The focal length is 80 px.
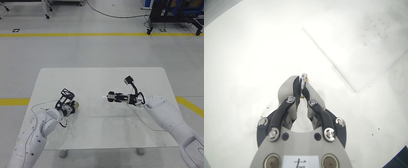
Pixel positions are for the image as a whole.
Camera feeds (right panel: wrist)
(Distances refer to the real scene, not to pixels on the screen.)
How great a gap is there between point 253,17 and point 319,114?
0.957 feet

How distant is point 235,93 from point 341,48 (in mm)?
271

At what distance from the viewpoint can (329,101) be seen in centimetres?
16.3

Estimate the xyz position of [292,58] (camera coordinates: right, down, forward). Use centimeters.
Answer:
(-2.4, -6.1, 17.7)

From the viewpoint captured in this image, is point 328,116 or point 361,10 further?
point 361,10

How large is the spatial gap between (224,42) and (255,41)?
0.322 ft

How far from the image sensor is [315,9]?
190 mm

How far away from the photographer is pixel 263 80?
6.88 inches

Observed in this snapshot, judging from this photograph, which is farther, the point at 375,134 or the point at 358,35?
the point at 358,35

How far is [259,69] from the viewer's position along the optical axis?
17.8cm

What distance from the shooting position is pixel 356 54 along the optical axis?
0.555 feet

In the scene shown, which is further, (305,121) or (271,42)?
(271,42)

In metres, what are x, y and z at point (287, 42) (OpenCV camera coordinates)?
(-0.038, -0.102, 0.182)

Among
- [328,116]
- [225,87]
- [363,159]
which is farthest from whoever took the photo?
[225,87]

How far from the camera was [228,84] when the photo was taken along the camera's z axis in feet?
0.583

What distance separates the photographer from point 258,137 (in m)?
0.062

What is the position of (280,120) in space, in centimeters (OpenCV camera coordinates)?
(-2.1, 3.4, 7.1)

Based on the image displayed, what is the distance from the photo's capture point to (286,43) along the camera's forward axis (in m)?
0.182

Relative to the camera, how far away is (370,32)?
0.173 meters

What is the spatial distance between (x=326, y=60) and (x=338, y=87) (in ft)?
0.218

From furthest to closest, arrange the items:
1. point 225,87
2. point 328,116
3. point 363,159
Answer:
point 225,87
point 363,159
point 328,116

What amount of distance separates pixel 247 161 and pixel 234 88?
6.88 inches

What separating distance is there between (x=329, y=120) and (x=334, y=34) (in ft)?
0.634
